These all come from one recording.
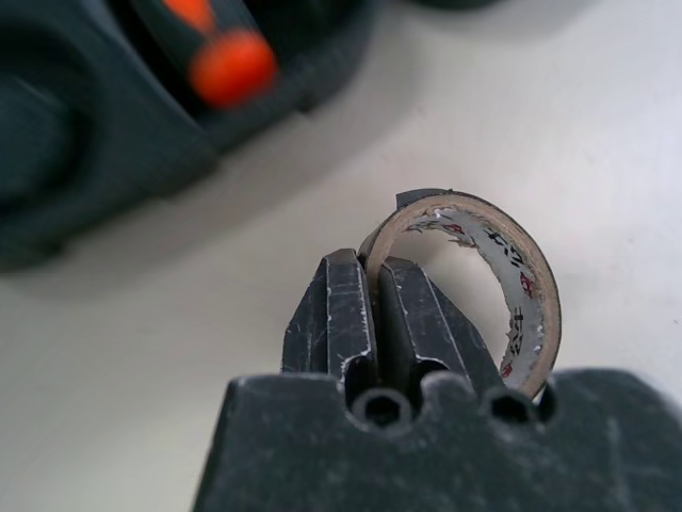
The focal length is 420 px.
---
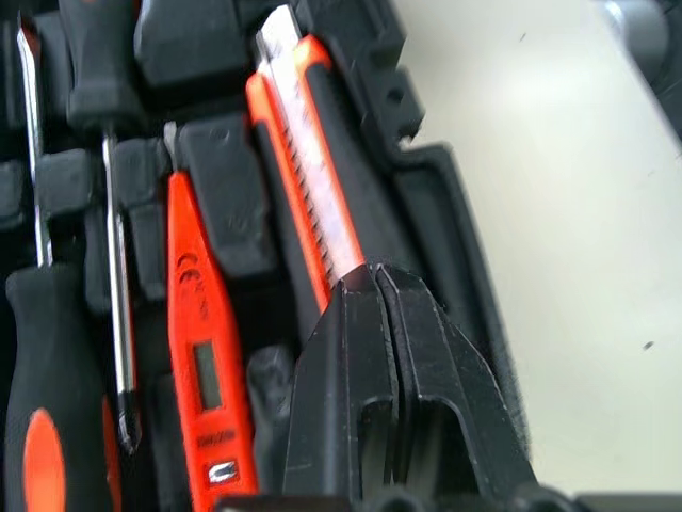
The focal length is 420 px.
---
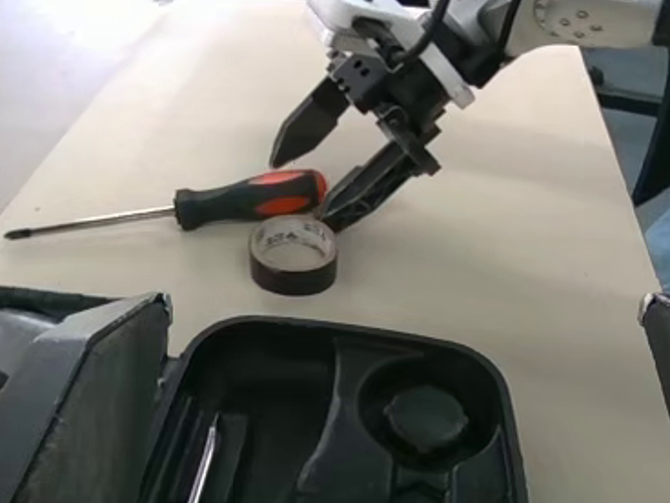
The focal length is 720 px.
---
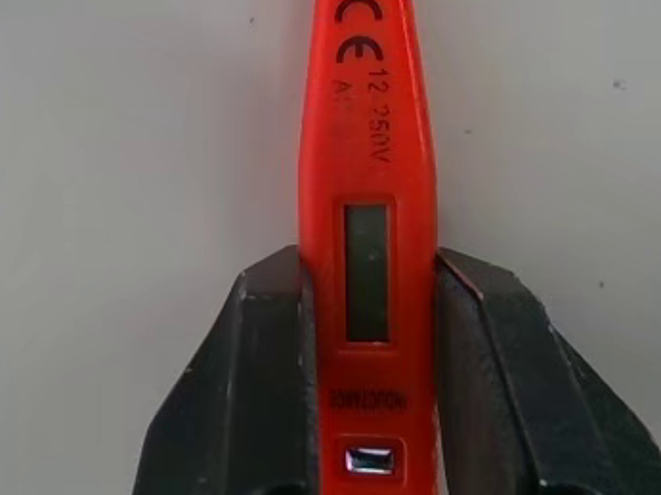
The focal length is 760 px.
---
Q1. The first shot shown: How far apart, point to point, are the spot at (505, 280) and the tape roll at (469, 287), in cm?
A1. 1.3cm

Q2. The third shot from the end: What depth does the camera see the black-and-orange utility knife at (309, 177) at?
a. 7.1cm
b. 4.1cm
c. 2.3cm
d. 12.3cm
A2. d

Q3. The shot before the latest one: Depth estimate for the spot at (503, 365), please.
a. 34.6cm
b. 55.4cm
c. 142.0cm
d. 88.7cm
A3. a

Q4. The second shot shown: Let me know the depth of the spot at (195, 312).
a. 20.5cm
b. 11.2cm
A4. b

